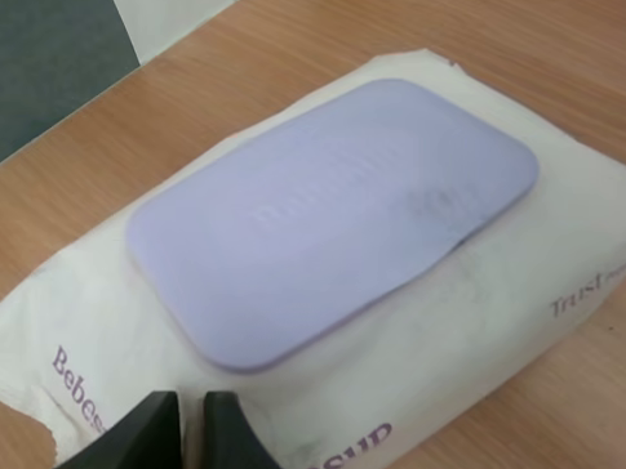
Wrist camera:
Measuring x from the photo's centre, increasing to the left, is the white wipe's horizontal error negative or positive?
[A] negative [B] positive
Answer:
B
For the lilac lid to have a larger x coordinate than the white wipe, which way must the x-axis increase across the image: right or left?
[A] right [B] left
Answer:
A
If the robot must leave behind whichever item appears nearer the bottom of the photo, which of the lilac lid or the white wipe does it take?
[A] the lilac lid [B] the white wipe
Answer:
A
With y measured upward from the image's bottom edge, which of the lilac lid or the white wipe comes first when sorting by y ascending?
[A] the lilac lid [B] the white wipe
Answer:
B
